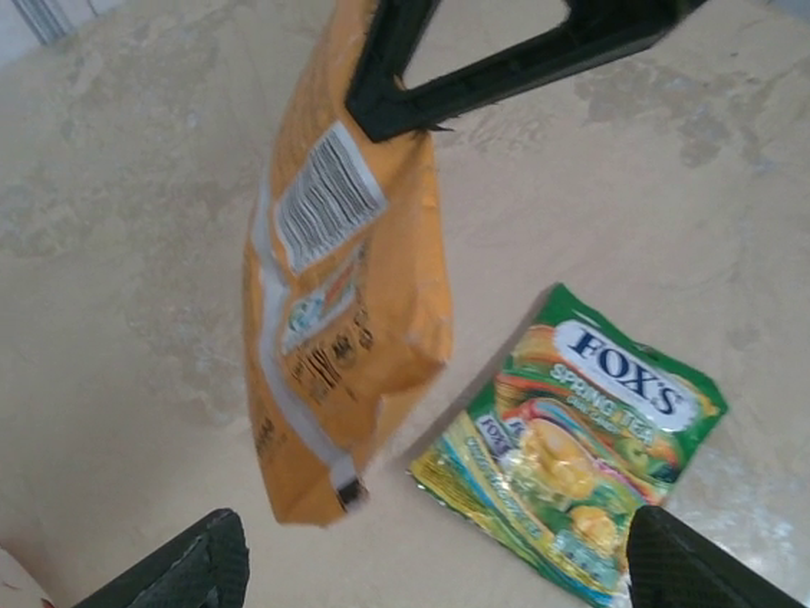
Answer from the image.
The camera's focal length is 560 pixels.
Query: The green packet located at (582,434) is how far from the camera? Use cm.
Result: Roughly 33.2 cm from the viewpoint.
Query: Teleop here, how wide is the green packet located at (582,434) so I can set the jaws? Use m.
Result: About 0.122 m, judging by the image.
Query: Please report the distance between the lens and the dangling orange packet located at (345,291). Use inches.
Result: I'd estimate 5.8 in.
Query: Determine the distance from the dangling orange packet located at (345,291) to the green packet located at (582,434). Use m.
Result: Straight line: 0.227 m.
